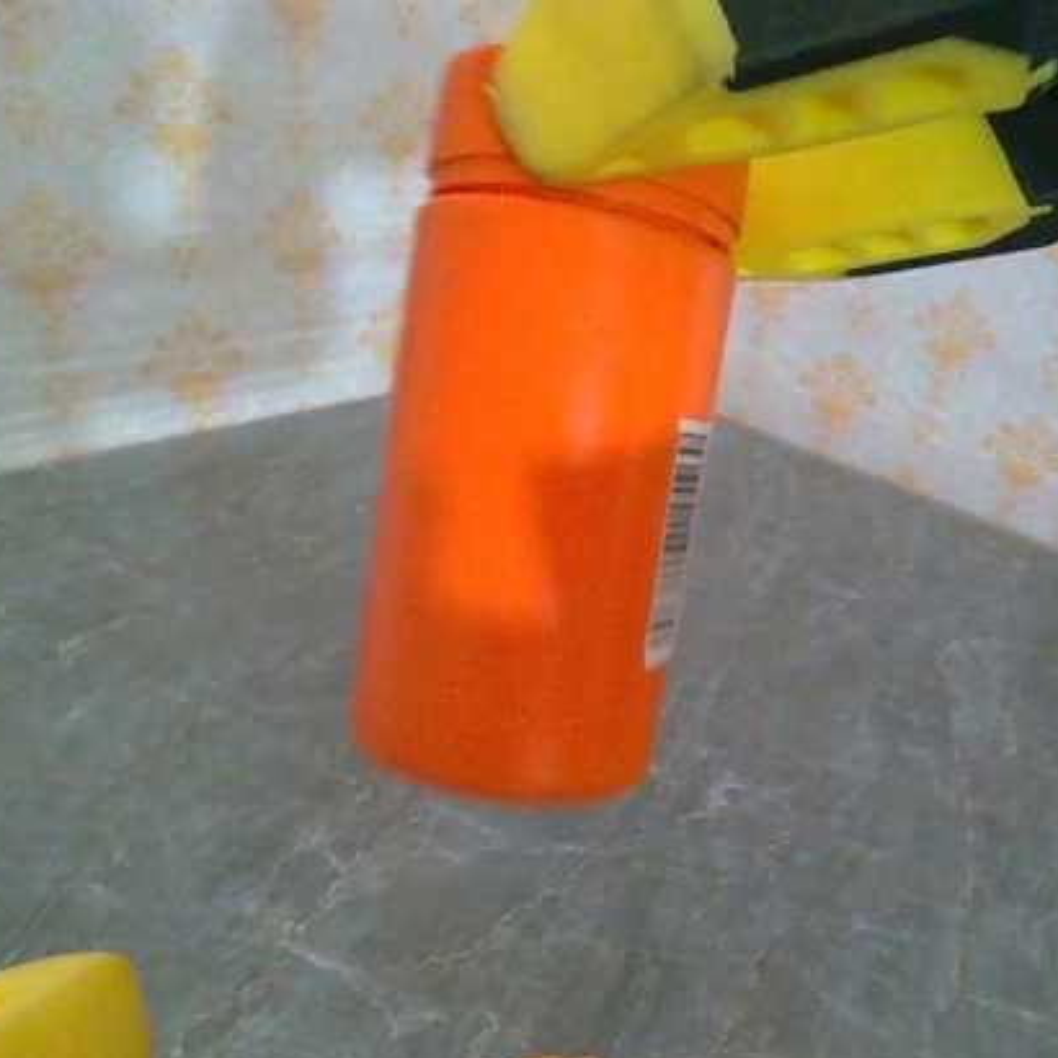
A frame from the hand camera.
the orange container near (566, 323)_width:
1.9 inches
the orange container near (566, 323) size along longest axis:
3.5 inches
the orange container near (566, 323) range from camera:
5.5 inches
